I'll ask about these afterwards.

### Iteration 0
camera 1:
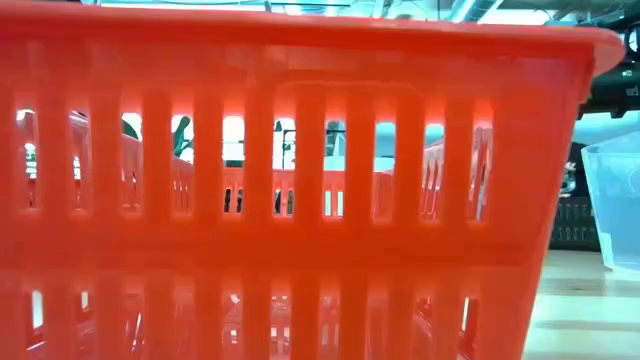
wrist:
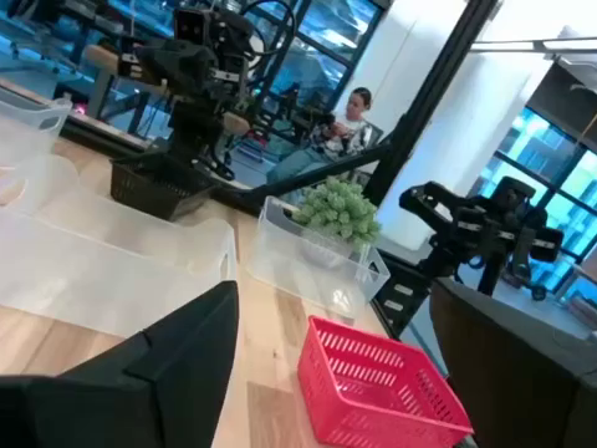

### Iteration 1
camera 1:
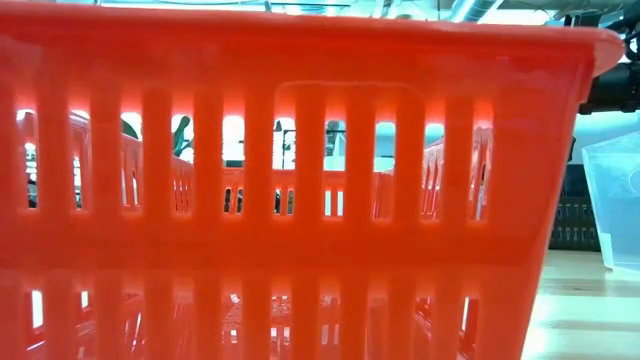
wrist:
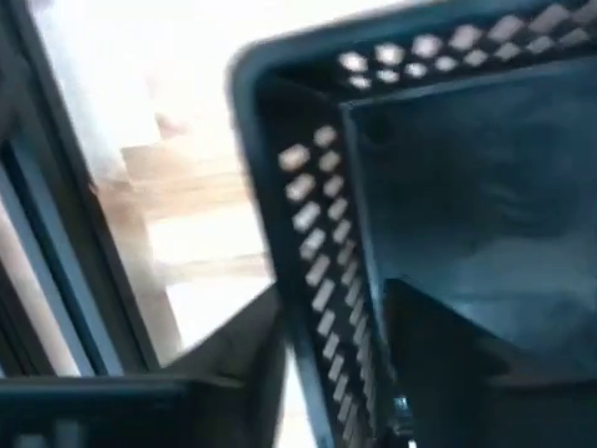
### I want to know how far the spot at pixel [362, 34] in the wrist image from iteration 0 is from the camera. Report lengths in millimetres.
3454 millimeters.

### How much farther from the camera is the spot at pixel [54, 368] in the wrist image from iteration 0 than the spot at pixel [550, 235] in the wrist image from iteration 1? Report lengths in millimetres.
152 millimeters.


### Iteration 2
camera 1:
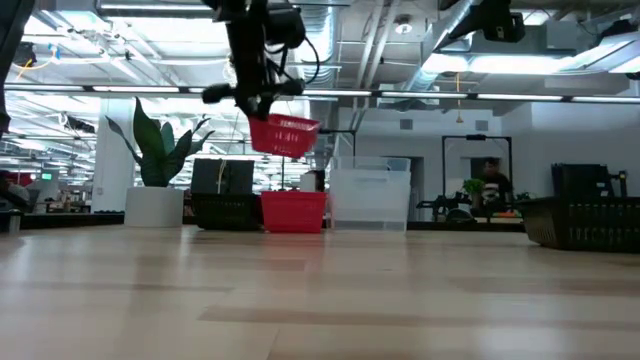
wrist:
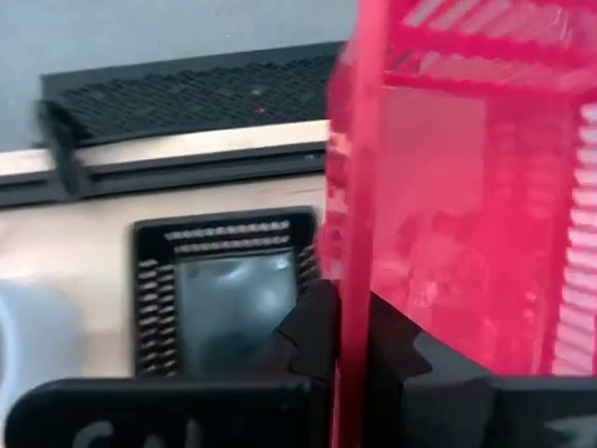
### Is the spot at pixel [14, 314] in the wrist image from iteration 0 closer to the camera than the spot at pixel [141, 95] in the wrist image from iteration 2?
Yes.

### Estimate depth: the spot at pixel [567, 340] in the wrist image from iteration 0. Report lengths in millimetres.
69 millimeters.

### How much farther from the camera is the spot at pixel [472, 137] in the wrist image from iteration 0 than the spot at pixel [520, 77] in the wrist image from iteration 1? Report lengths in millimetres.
3402 millimeters.

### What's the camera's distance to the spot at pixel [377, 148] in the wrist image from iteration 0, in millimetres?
777 millimeters.

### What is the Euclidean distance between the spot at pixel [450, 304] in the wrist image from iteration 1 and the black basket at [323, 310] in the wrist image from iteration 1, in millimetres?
66 millimeters.

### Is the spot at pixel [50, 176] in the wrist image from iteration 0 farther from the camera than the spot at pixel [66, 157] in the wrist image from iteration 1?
Yes.

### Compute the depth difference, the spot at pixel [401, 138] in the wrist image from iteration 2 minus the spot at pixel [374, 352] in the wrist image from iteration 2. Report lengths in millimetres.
94 millimeters.

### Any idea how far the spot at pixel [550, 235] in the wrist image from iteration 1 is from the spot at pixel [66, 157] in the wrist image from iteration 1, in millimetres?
177 millimeters.

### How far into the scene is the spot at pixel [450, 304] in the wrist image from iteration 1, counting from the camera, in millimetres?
142 millimeters.

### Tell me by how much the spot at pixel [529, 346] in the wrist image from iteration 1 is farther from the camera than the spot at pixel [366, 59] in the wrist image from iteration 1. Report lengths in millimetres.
67 millimeters.

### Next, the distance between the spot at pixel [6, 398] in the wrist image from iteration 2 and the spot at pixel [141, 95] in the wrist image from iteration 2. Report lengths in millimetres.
511 millimeters.

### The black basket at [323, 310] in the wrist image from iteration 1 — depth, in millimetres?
97 millimeters.

